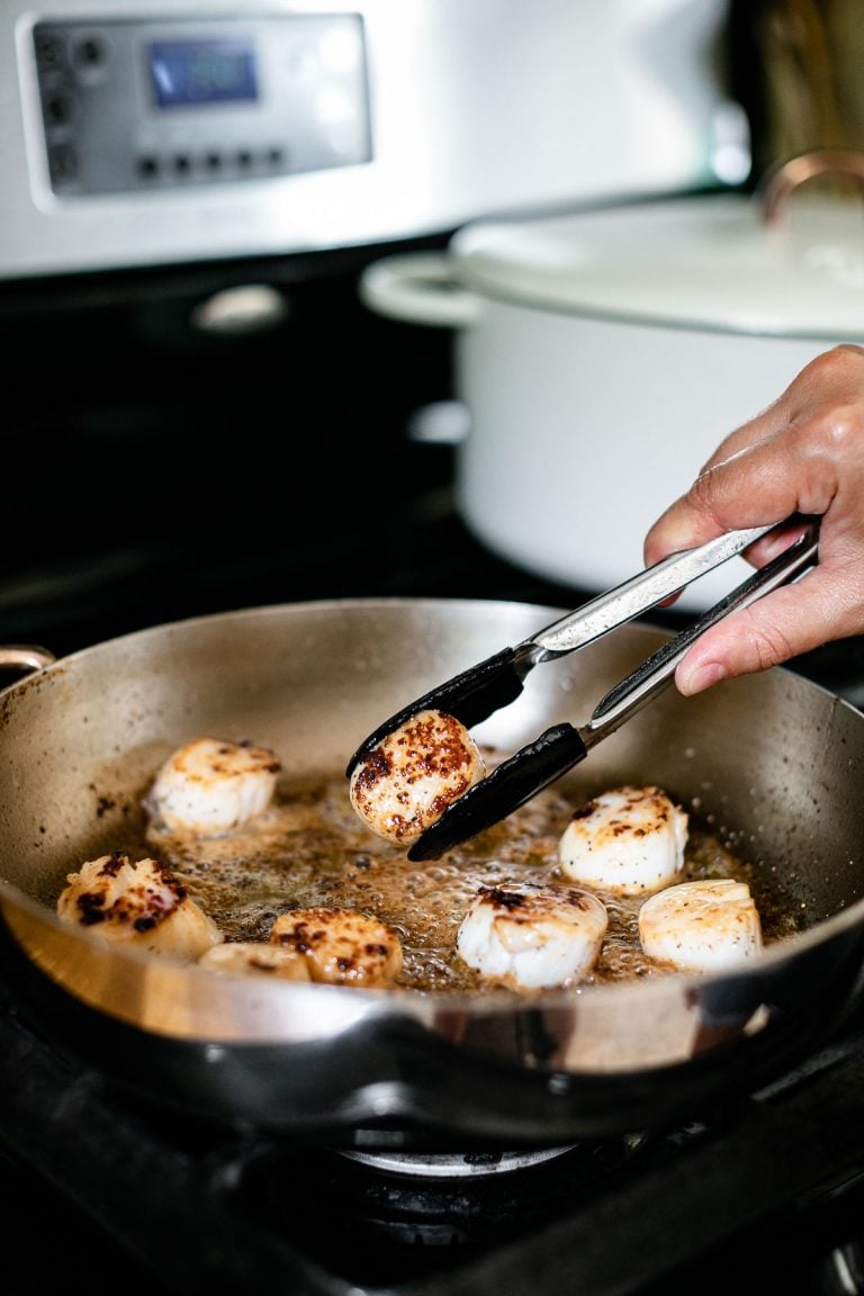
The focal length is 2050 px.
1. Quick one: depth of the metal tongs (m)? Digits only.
0.569
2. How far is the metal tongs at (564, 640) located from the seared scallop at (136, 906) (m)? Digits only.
0.138
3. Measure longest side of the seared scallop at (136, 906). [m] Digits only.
0.044
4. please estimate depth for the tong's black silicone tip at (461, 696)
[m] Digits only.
0.571
